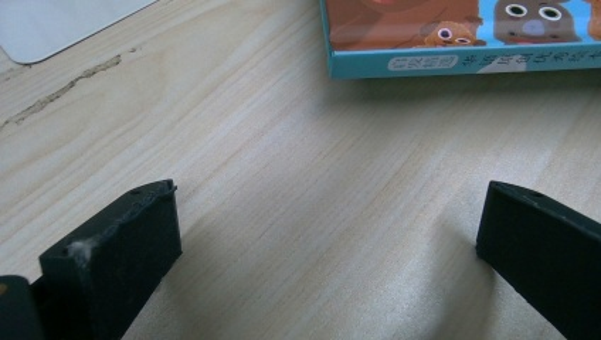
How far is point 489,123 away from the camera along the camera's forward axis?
0.118 meters

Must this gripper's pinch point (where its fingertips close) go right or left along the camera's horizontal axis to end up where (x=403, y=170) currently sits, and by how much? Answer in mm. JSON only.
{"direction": "right", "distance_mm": 27}

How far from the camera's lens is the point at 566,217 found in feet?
0.207

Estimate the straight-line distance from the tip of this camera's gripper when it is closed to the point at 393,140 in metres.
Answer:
0.031

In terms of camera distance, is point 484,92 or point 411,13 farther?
point 484,92

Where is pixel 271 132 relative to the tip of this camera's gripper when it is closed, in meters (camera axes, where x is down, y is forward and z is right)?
(-0.022, 0.003, -0.021)

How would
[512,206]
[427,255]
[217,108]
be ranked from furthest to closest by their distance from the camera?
[217,108], [427,255], [512,206]

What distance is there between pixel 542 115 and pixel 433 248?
74 millimetres

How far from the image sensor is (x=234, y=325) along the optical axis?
0.285 feet

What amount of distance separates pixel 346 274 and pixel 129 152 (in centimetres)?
8.7

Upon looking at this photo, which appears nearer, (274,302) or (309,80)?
(274,302)

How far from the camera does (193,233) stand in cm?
9.9

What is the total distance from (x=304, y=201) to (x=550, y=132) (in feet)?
0.322

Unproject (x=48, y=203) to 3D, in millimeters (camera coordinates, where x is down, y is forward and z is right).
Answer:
(11, 103, -85)

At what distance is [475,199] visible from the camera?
104 millimetres

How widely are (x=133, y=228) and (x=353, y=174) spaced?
0.070 meters

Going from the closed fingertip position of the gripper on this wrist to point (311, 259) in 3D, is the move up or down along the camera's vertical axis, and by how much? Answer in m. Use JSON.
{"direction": "down", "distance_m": 0.020}

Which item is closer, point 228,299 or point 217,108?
point 228,299

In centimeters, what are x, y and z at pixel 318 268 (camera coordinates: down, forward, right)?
(3.0, 9.4, 0.5)

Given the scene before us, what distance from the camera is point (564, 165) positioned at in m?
0.110

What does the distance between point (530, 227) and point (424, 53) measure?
0.171ft

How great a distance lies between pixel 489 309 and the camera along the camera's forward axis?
88 mm

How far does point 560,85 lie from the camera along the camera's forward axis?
126 mm

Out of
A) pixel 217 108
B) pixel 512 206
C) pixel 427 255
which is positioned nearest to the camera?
pixel 512 206

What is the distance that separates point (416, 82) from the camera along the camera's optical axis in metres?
0.127

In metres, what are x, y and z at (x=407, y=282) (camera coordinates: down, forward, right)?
(0.034, 0.092, 0.032)
